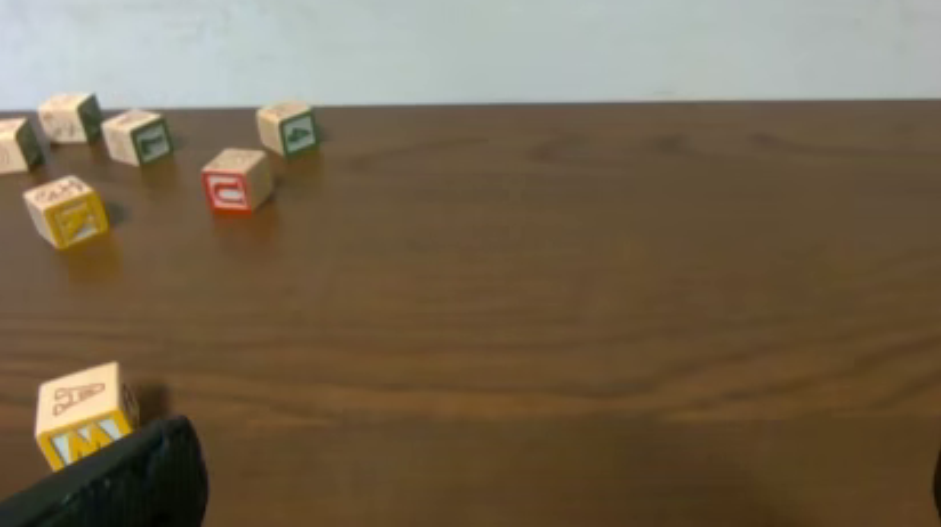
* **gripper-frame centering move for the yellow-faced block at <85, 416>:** left by 184 millimeters, down by 122 millimeters
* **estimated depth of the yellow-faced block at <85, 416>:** 286 millimeters
